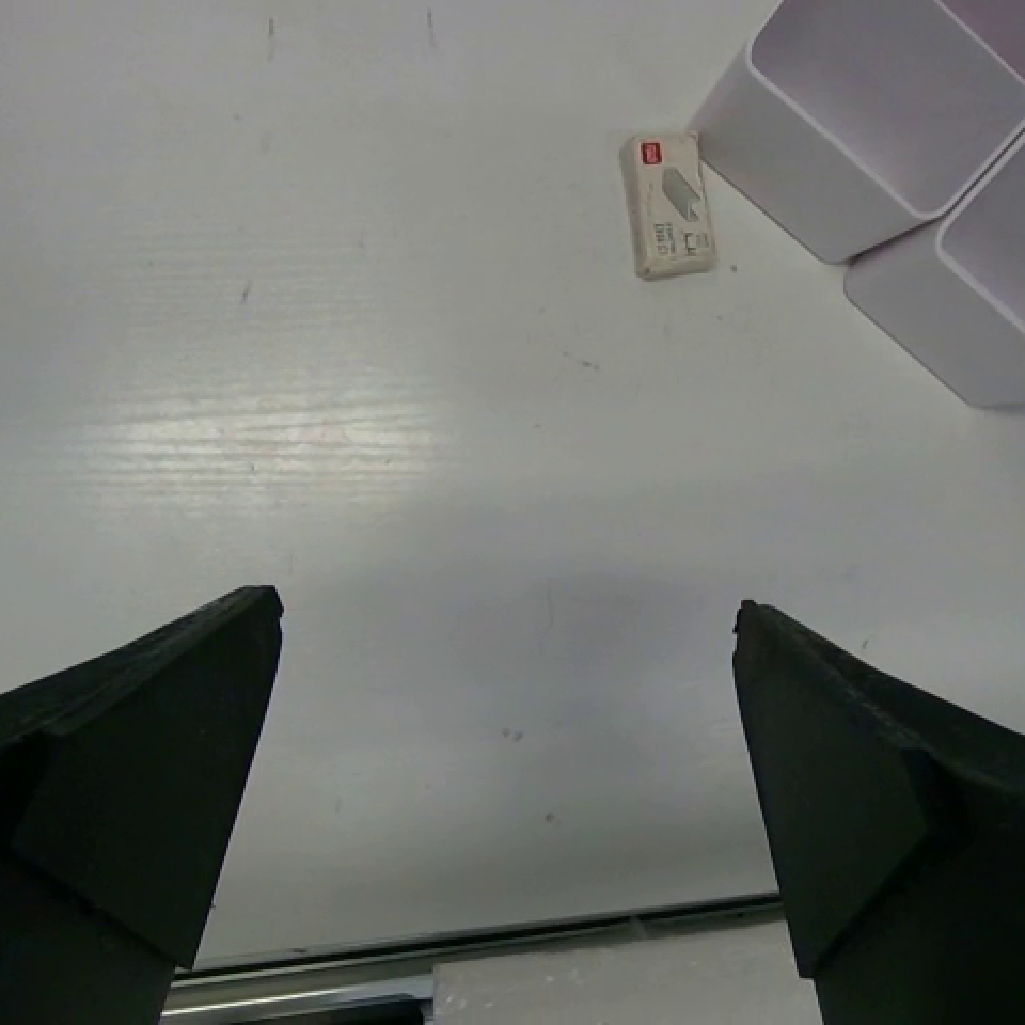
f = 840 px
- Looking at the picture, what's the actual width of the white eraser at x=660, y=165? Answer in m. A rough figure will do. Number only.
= 0.03
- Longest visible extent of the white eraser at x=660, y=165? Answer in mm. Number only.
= 56
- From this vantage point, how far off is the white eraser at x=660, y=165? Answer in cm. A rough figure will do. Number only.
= 34
